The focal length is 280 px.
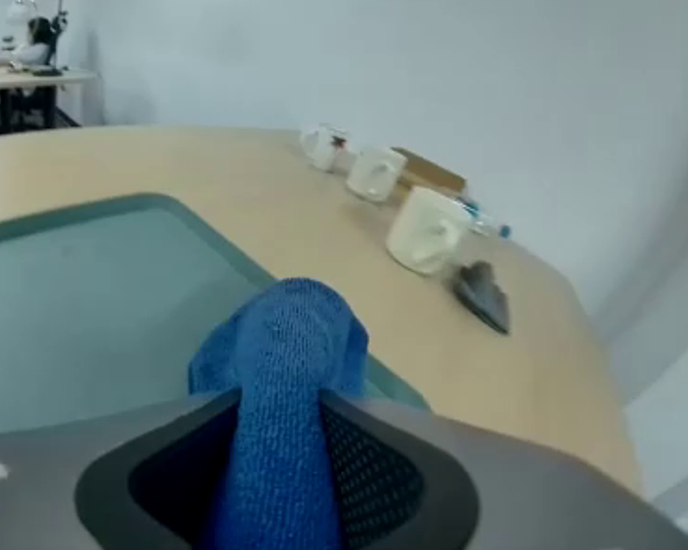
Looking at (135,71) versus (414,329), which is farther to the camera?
(135,71)

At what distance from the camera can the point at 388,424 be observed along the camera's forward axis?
0.081 meters

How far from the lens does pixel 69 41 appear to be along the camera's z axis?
136.4 centimetres

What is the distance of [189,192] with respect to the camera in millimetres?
299

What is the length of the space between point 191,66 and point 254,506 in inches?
64.74

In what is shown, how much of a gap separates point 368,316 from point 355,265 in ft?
0.254

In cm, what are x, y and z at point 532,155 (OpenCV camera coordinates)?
(53.2, -31.3, 69.3)

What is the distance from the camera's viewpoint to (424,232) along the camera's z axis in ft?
1.065

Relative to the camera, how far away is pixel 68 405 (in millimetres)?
94

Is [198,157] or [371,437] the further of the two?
[198,157]

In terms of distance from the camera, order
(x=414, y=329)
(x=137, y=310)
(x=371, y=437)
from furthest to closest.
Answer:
(x=414, y=329) → (x=137, y=310) → (x=371, y=437)

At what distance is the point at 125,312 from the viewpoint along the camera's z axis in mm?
150

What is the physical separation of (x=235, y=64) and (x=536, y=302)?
1.319 m

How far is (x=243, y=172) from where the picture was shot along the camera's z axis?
16.20 inches

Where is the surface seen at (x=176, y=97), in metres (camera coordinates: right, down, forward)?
(-0.866, -0.955, 1.154)

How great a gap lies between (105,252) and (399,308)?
275mm

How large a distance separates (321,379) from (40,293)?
0.192 meters

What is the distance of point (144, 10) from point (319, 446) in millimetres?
2238

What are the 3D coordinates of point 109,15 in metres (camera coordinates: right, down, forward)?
(-1.650, -1.950, 1.110)

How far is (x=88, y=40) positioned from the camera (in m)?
1.271

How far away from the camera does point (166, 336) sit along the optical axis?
0.154m

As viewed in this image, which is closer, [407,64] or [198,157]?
[198,157]

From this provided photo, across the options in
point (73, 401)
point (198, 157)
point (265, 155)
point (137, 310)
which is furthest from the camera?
point (265, 155)
